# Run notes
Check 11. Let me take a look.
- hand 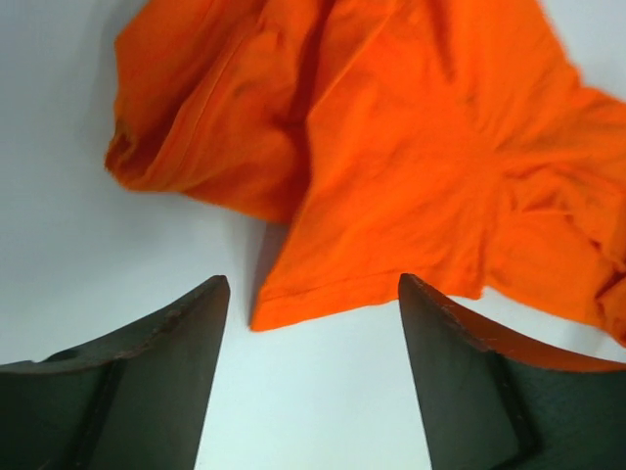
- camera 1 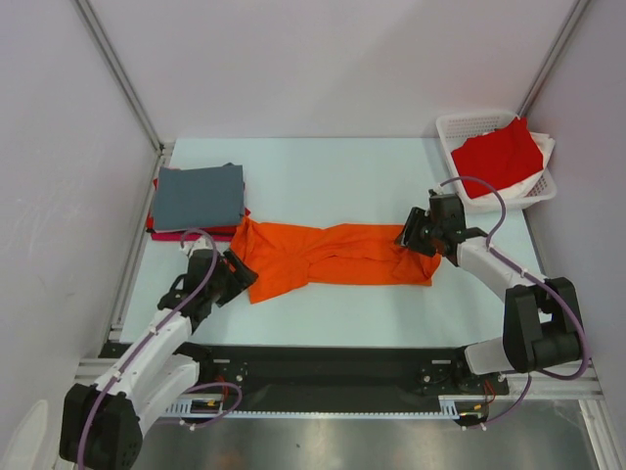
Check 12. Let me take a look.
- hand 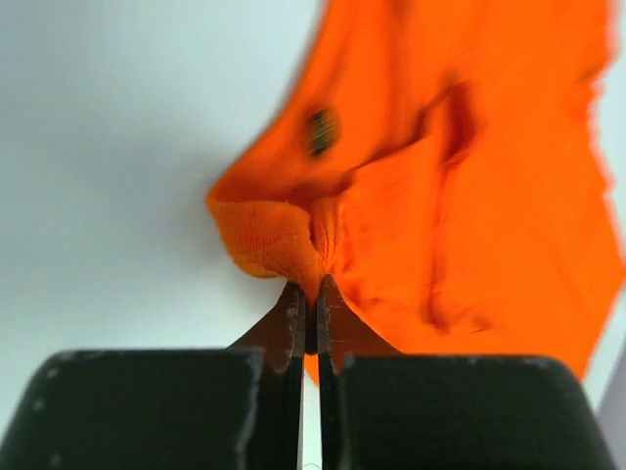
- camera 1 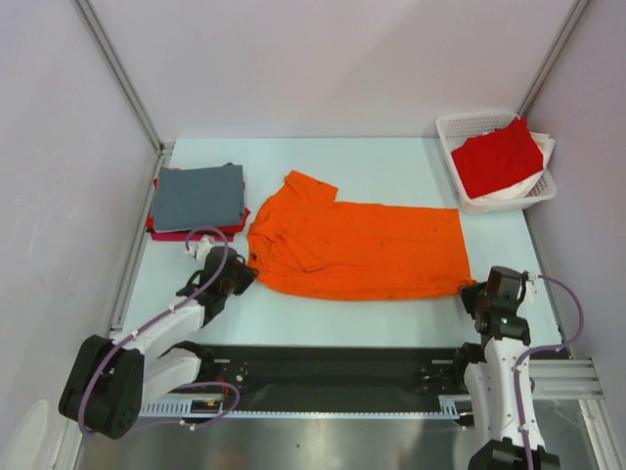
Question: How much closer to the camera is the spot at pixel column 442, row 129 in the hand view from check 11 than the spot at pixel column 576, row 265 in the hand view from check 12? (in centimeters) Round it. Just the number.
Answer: 13

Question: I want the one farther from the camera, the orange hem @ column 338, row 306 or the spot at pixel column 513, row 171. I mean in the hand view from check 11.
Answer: spot at pixel column 513, row 171

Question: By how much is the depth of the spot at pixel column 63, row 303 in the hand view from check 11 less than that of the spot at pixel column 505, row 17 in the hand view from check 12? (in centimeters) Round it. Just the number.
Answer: 8

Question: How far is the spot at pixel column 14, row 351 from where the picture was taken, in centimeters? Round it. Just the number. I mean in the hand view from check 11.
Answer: 14

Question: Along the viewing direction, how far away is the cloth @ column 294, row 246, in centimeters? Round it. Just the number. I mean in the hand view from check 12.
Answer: 14

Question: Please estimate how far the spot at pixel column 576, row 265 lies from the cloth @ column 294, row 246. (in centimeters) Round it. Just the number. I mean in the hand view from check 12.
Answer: 32

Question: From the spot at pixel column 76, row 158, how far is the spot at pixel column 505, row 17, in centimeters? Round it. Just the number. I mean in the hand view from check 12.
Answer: 24

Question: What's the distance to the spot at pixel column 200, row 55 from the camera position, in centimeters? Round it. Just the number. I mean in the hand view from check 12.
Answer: 13

